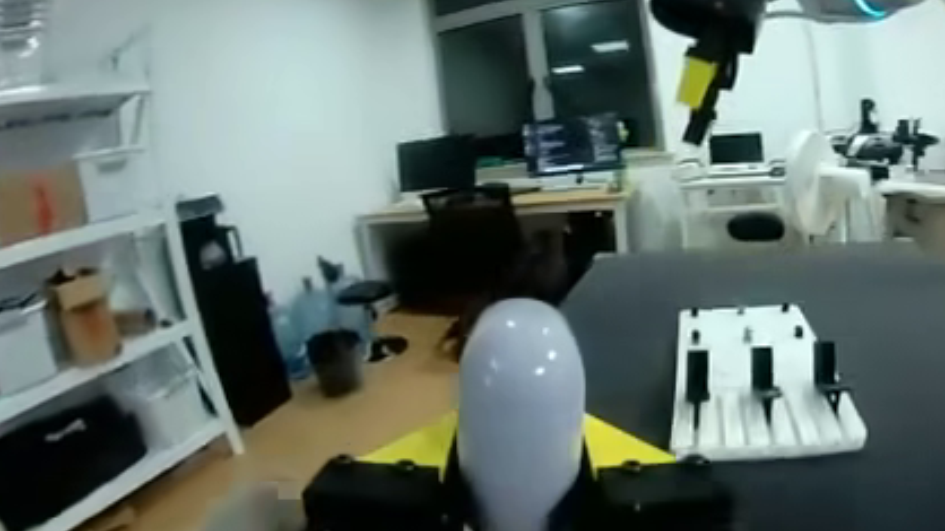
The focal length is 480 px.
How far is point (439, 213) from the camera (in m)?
2.265
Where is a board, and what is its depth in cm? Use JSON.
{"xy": [765, 394], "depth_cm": 33.4}
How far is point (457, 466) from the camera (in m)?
0.093
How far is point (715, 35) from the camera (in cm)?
36.8
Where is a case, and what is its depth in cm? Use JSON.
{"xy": [518, 414], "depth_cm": 8.4}
